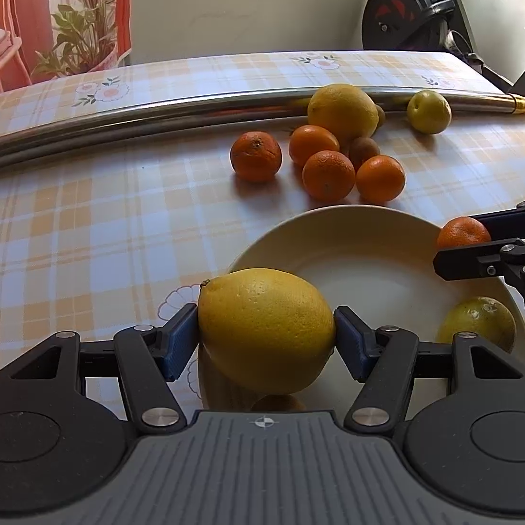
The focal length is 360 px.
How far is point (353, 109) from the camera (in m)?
0.273
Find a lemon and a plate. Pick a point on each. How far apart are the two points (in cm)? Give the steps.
Lemon: at (266, 330), depth ≈ 12.0 cm
Plate: at (367, 234), depth ≈ 22.7 cm
Difference across the image ≈ 7.3 cm
Depth difference = 22.7 - 12.0 = 10.7 cm
Straight-line distance = √(difference across the image² + depth difference²) = √(7.3² + 10.7²) = 13.0 cm
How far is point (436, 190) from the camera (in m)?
0.287
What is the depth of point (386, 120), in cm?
34.8
